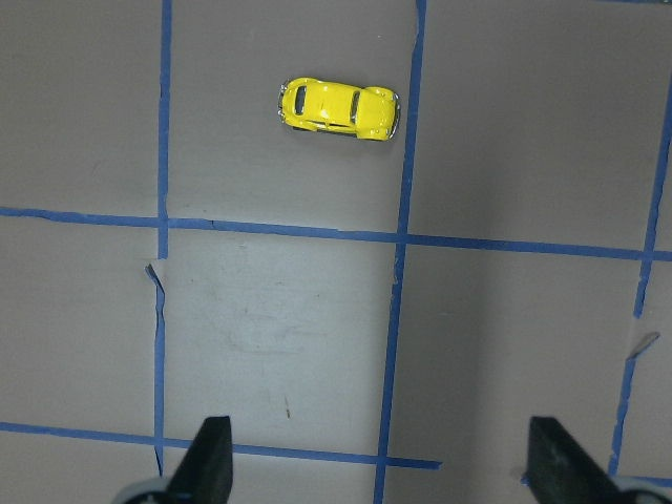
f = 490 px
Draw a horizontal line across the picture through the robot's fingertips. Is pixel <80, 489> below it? yes
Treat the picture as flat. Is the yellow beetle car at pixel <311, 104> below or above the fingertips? above
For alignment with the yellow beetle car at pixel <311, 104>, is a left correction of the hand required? yes
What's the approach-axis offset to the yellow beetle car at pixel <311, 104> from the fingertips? about 29.7 centimeters
